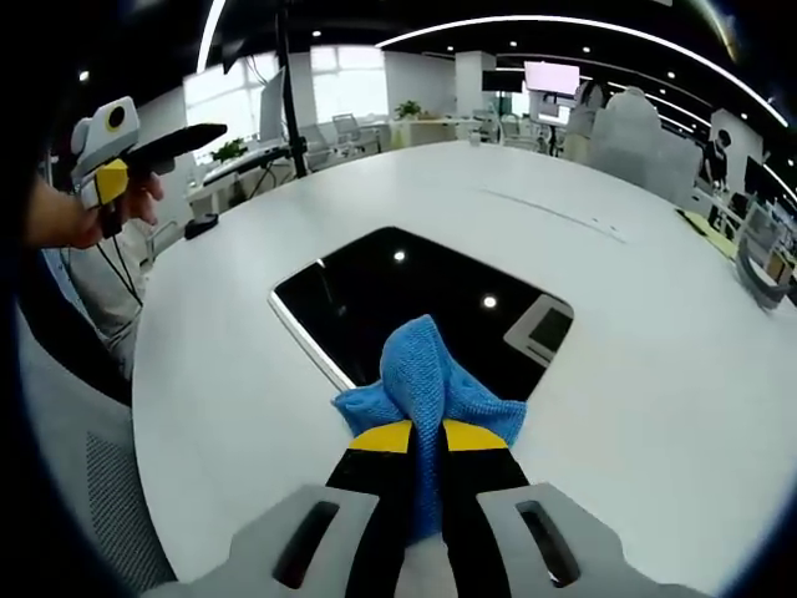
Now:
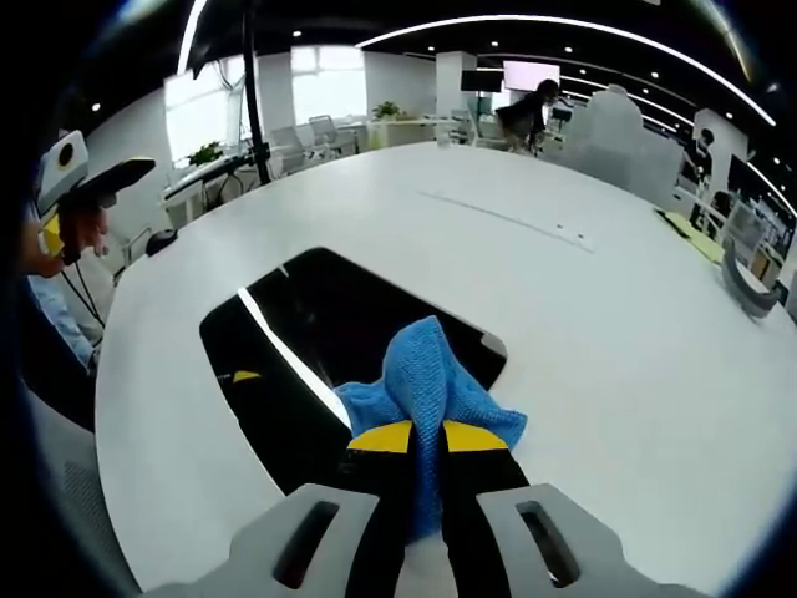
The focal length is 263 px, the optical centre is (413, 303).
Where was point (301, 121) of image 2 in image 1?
[324, 119]
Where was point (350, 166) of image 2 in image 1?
[385, 160]
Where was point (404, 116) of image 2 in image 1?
[426, 115]
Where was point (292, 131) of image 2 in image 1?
[315, 129]
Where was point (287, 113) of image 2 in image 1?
[309, 112]
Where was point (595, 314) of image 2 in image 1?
[625, 291]
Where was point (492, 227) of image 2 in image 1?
[532, 217]
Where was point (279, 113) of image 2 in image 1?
[301, 112]
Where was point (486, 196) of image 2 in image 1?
[521, 191]
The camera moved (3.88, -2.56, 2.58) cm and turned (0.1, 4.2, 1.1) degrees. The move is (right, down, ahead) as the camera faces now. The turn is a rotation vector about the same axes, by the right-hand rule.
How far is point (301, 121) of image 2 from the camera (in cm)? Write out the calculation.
Same point in image 1: (324, 119)
Lens distortion: too large to triangulate
Depth ≈ 344.0 cm
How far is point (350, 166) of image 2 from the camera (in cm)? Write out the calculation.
Same point in image 1: (385, 160)
Lens distortion: too large to triangulate
Depth ≈ 62.3 cm
